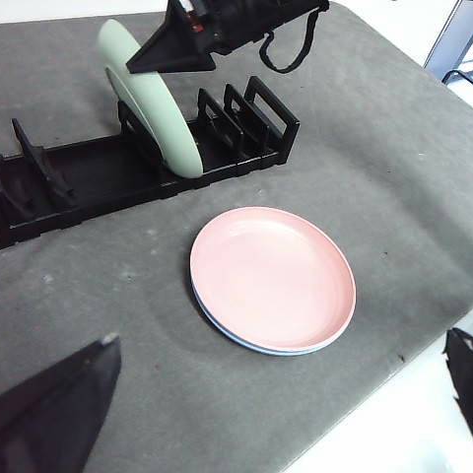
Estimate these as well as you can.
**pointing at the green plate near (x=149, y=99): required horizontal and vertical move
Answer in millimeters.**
Left: 139 mm, then up: 43 mm.

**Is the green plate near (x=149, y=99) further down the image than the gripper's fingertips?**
No.

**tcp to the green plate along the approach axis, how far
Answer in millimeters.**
374 mm.

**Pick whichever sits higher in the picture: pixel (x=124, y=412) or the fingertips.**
The fingertips.

